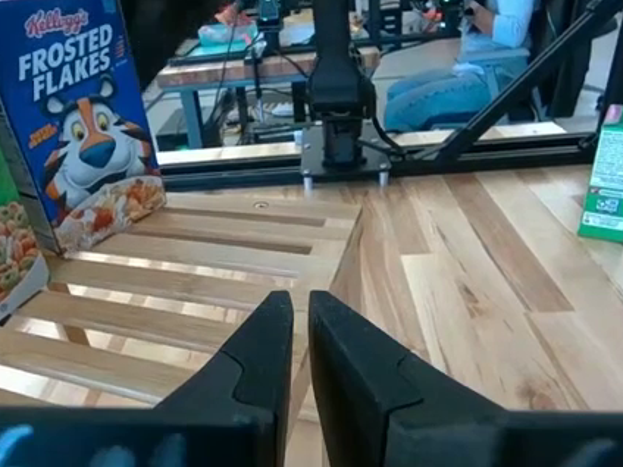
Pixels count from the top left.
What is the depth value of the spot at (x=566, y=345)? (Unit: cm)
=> 39.6 centimeters
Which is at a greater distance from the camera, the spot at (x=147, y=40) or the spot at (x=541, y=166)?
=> the spot at (x=541, y=166)
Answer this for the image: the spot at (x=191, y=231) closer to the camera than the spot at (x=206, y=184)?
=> yes
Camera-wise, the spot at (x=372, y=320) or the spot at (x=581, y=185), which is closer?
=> the spot at (x=372, y=320)
